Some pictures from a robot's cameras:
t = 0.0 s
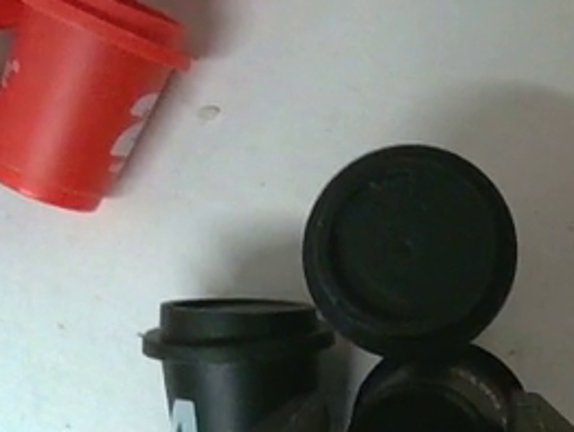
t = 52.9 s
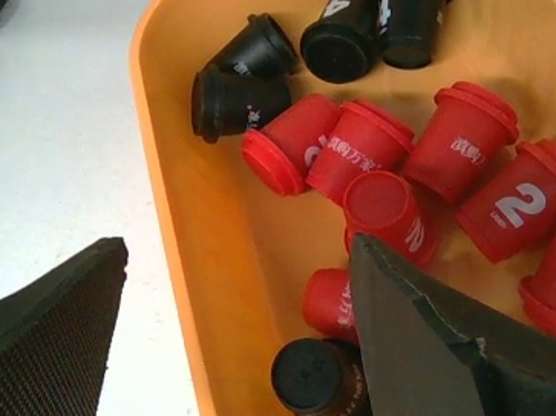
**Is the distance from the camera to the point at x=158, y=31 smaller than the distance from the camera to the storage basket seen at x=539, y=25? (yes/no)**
no

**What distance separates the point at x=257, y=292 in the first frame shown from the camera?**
roughly 7.4 in

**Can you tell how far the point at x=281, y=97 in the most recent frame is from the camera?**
roughly 11.1 in

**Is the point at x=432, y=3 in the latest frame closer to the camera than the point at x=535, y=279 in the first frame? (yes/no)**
no

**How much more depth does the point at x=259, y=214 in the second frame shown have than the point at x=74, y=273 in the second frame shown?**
roughly 6.7 in

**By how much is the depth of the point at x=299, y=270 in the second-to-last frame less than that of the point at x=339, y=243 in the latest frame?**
3.2 in

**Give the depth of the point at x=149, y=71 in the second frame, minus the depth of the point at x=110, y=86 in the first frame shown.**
3.5 in

